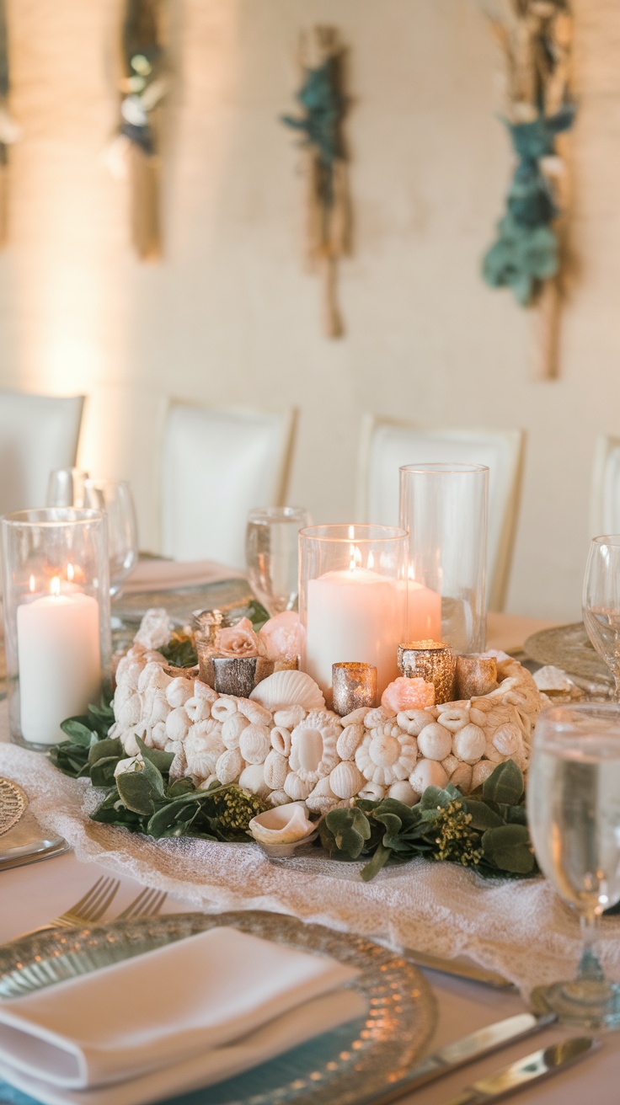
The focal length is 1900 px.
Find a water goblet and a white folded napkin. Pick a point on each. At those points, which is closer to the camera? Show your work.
Water goblet: pixel (275, 555), depth ≈ 237.2 cm
White folded napkin: pixel (176, 574), depth ≈ 290.4 cm
Depths: 237.2 < 290.4
Answer: water goblet
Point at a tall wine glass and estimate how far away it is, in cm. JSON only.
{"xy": [116, 526], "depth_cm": 252.6}
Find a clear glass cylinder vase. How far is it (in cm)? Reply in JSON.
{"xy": [446, 552], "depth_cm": 204.5}
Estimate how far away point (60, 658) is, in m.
2.072
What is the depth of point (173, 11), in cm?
513.0
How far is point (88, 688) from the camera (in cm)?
209.1
